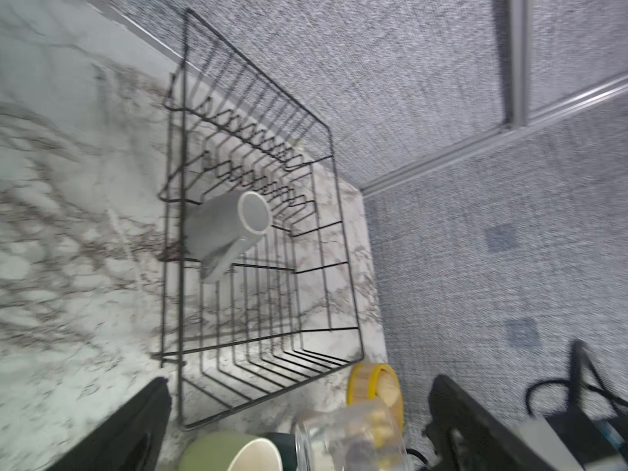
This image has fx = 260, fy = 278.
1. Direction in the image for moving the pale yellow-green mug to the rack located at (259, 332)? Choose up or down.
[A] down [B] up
B
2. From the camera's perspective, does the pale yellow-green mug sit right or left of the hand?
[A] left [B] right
A
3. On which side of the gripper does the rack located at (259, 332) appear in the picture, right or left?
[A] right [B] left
B
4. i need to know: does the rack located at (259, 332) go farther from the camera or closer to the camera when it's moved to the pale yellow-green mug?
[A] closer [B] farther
A
